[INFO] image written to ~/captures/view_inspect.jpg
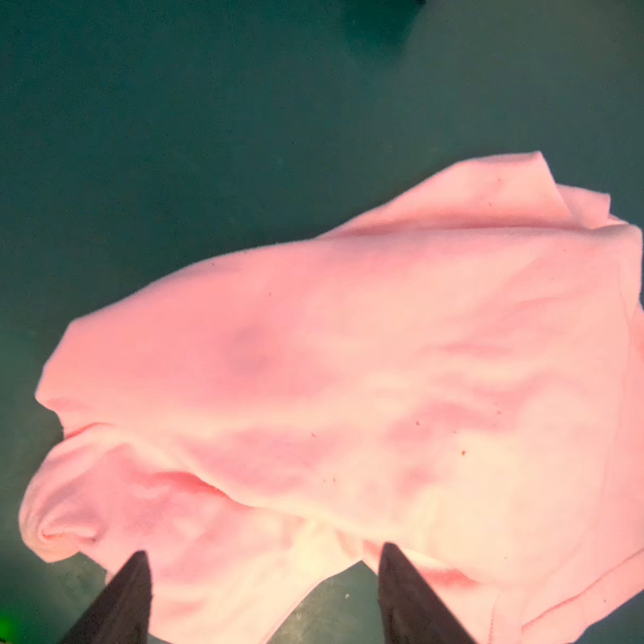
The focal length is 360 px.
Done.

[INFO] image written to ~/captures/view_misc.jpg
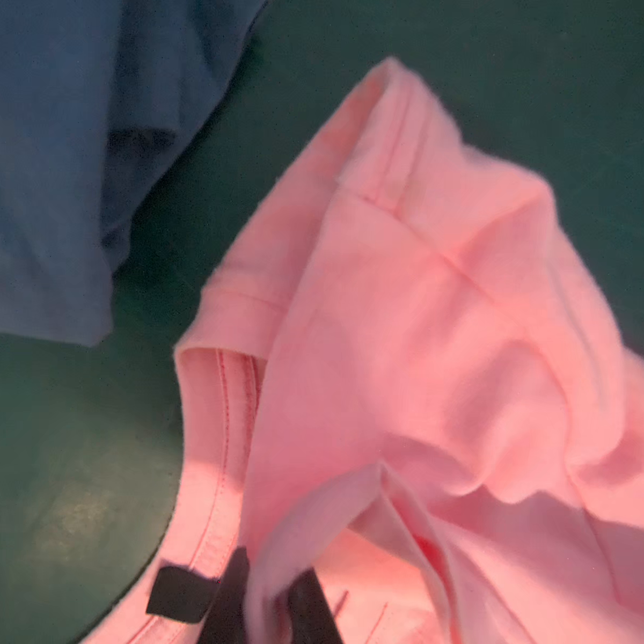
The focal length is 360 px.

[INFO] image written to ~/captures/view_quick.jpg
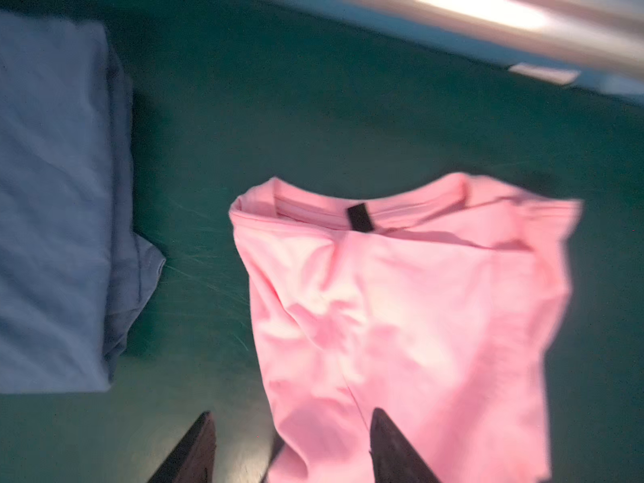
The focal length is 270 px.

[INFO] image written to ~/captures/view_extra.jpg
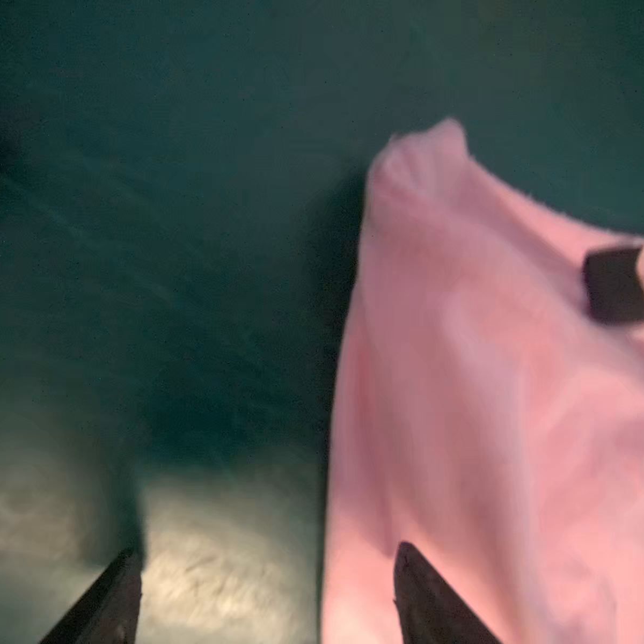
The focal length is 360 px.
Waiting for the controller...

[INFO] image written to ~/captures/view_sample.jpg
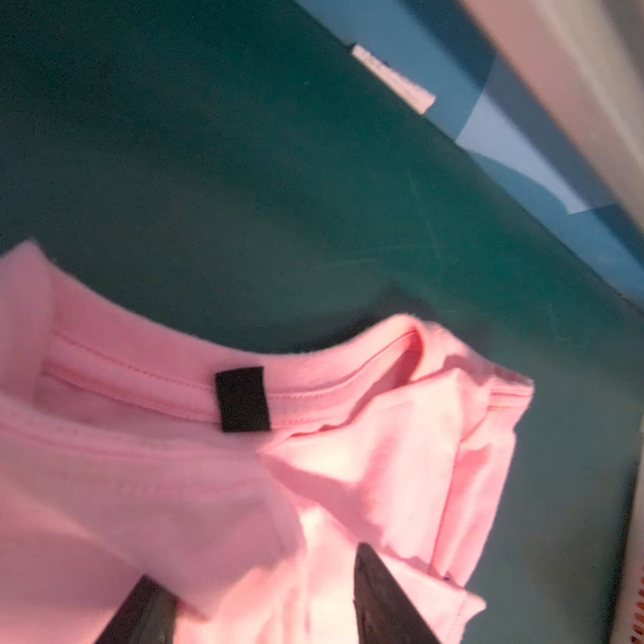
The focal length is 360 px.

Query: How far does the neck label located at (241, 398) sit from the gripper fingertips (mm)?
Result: 39 mm
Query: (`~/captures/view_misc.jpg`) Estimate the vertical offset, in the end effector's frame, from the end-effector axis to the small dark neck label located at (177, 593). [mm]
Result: 43 mm down
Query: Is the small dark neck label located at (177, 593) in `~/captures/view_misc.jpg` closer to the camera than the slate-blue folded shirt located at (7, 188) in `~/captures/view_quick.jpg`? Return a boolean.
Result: true
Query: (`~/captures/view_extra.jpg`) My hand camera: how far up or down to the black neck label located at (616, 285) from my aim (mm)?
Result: 49 mm up
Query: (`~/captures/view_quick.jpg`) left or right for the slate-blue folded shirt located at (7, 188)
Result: left
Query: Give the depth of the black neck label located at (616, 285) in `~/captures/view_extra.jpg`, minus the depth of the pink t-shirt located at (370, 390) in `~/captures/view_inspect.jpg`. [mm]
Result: -84 mm
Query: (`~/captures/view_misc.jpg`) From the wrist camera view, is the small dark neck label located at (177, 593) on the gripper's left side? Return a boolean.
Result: true
